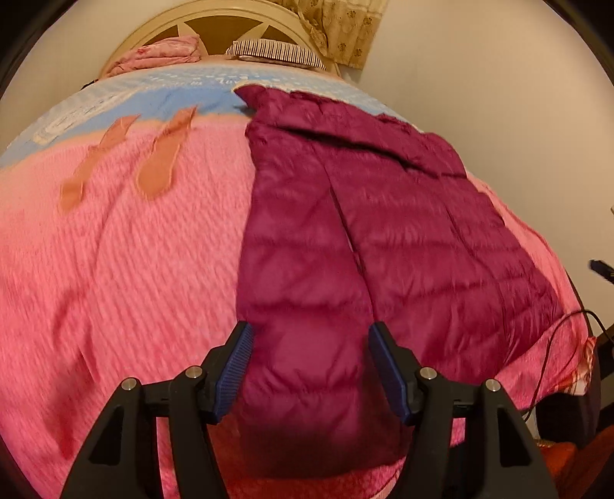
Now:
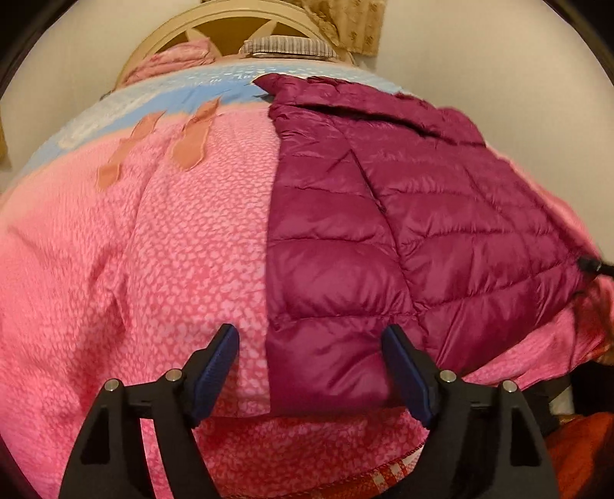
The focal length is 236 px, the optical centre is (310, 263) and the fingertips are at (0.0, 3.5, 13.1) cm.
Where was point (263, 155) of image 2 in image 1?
[235, 188]
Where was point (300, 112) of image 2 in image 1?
[280, 136]
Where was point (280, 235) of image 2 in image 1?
[249, 303]
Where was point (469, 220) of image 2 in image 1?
[449, 275]
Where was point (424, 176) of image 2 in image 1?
[406, 222]
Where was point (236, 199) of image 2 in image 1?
[204, 246]
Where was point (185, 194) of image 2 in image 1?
[148, 232]
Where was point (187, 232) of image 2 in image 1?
[149, 283]
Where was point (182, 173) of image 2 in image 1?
[146, 203]
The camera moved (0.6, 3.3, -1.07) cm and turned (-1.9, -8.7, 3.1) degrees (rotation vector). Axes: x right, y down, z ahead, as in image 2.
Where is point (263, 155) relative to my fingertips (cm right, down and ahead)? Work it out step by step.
In image 1: (235, 188)
Lens distortion: too large to triangulate
Estimated depth ~ 19.6 cm
Right of the camera ~ -4.3 cm
Down from the camera ~ -9.8 cm
From the fingertips = (right, down, depth) - fingertips = (-4.3, -9.8, 19.6) - (0.0, 3.5, 13.1) = (-4.3, -13.3, 6.5) cm
Would the fingertips close on that exact spot? no
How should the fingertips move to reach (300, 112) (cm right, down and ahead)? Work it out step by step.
In image 1: (280, 136)
Lens distortion: too large to triangulate
Estimated depth ~ 23.7 cm
Right of the camera ~ -1.1 cm
Down from the camera ~ -17.8 cm
From the fingertips = (right, down, depth) - fingertips = (-1.1, -17.8, 23.7) - (0.0, 3.5, 13.1) = (-1.1, -21.3, 10.6) cm
Would the fingertips close on that exact spot? no
